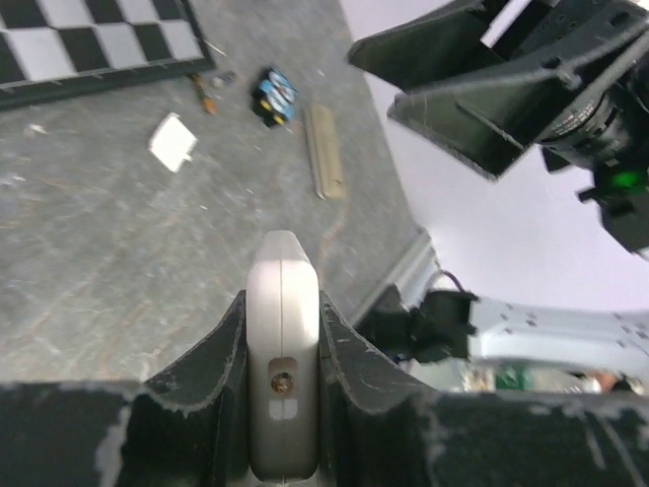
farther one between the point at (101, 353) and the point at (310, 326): The point at (101, 353).
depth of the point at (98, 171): 34 cm.
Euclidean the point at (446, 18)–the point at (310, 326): 25 cm.
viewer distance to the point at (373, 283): 68 cm.
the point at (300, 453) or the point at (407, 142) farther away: The point at (407, 142).
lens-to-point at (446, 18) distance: 27 cm.
